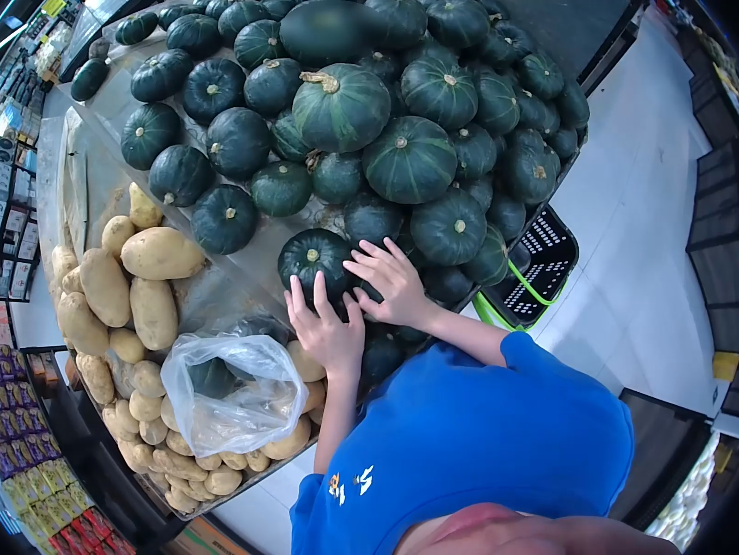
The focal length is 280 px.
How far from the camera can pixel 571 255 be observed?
103.9 centimetres

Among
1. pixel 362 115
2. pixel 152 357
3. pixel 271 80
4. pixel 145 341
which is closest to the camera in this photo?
pixel 362 115

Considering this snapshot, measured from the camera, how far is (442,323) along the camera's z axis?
393 mm

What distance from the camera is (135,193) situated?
0.311 m

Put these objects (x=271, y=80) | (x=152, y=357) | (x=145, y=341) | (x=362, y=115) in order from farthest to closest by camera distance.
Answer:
(x=152, y=357)
(x=145, y=341)
(x=271, y=80)
(x=362, y=115)

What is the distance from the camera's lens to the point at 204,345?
0.276 meters

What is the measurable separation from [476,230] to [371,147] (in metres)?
0.167

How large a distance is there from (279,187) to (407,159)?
15.9cm

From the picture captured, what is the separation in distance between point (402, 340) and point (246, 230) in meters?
0.291

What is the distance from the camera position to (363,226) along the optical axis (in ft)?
1.204

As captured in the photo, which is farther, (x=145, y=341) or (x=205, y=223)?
(x=145, y=341)

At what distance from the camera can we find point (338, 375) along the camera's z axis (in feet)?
1.208

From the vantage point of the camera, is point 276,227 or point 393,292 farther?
point 276,227

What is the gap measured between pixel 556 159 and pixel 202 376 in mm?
747

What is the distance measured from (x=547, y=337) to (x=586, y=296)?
442mm

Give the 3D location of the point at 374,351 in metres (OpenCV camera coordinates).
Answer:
(0.008, 0.108, 0.407)

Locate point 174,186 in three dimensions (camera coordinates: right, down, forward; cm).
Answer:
(-24.2, -11.2, 27.9)

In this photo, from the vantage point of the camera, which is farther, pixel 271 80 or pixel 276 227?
pixel 276 227

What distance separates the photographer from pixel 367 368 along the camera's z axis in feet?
1.355

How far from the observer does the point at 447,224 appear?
339 millimetres

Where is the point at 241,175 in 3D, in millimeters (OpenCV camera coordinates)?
(-166, -132, 325)

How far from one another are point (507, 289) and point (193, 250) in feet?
4.341

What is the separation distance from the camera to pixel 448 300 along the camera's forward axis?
47.2cm
